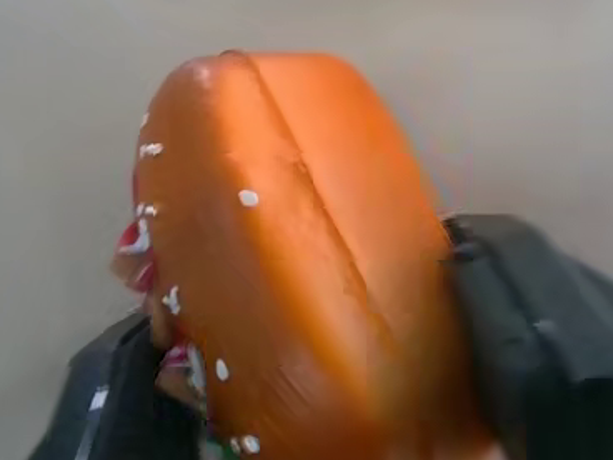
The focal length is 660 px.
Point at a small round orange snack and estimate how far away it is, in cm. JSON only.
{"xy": [284, 245], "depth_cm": 7.5}
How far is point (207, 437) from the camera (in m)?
0.086
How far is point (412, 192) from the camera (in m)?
0.088
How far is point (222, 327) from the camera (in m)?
0.078
